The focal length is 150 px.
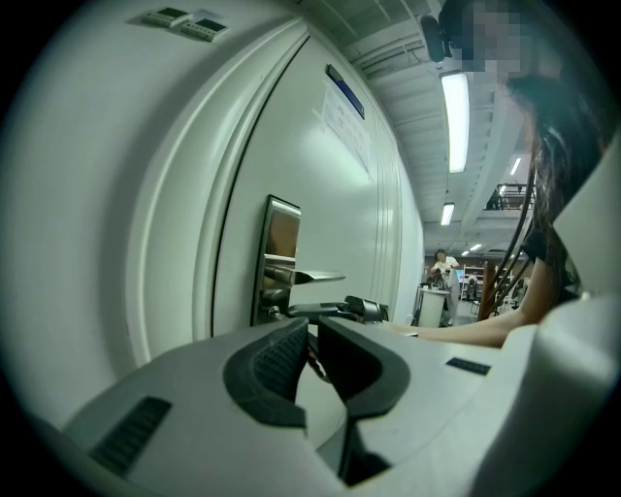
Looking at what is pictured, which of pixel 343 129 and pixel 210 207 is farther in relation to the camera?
pixel 343 129

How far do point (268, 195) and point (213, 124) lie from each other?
0.141 m

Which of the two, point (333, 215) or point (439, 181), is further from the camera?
point (439, 181)

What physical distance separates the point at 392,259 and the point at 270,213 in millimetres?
822

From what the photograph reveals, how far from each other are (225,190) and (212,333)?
0.213m

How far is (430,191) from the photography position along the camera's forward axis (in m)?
2.252

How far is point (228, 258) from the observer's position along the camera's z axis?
0.648ft

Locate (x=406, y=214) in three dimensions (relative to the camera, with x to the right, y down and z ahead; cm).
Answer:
(94.6, -33.7, 130.5)

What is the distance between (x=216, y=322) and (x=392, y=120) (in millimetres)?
2072

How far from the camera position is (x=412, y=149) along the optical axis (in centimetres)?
148.0

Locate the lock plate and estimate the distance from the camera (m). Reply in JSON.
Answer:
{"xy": [279, 255], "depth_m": 0.248}

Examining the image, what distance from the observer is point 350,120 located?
18.26 inches

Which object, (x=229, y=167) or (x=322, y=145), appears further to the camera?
(x=322, y=145)

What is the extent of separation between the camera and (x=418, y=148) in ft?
4.690

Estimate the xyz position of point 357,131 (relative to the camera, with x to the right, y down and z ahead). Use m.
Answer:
(0.191, -0.485, 0.502)

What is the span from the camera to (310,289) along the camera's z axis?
1.066 feet

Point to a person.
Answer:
(445, 267)

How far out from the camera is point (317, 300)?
34.4 cm

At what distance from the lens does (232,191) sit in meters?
0.197
